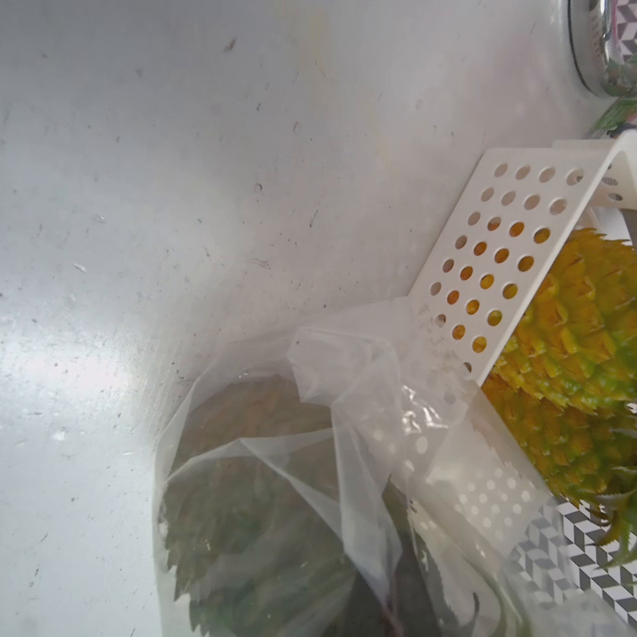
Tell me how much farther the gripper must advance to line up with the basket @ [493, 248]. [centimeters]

13.6

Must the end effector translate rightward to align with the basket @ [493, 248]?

yes

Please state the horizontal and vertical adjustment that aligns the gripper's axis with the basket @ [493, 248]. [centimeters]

right 7.3 / up 3.9

